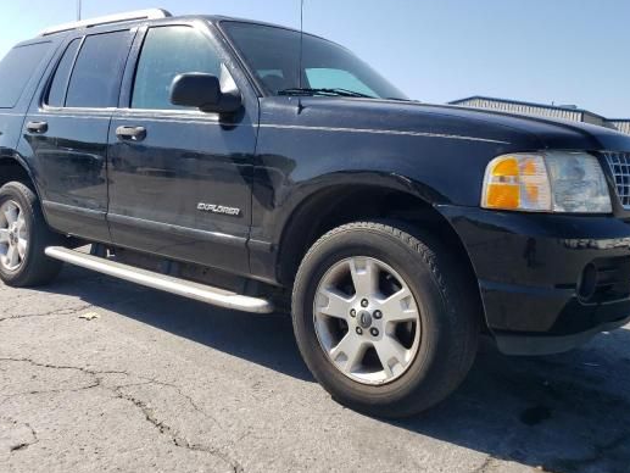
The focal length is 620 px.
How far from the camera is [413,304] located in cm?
269

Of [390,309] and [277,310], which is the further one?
[277,310]

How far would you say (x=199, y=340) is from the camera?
152 inches

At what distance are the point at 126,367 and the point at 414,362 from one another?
162 cm

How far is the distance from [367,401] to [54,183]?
9.76 feet

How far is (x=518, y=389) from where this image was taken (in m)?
3.27

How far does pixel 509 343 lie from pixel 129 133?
256 centimetres

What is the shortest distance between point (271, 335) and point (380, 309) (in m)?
1.42

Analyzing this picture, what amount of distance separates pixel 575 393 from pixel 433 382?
42.4 inches

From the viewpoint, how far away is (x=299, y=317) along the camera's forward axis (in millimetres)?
3041

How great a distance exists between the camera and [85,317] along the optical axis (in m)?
4.27

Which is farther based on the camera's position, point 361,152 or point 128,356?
point 128,356

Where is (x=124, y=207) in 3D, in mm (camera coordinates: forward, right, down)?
(3930, -1210, -183)

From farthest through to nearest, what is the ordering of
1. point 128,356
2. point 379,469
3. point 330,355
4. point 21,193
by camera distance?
1. point 21,193
2. point 128,356
3. point 330,355
4. point 379,469

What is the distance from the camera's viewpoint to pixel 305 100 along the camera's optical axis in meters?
3.19

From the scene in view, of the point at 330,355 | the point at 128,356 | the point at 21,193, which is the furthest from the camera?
the point at 21,193

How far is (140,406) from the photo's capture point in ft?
9.46

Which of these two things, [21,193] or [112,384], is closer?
[112,384]

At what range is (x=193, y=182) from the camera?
11.4ft

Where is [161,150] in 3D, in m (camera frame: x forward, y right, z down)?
(3.63, -0.91, -0.51)

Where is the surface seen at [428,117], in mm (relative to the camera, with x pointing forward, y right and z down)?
(2710, 499, -524)

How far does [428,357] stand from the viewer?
2616mm

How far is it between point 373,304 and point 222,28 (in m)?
1.96
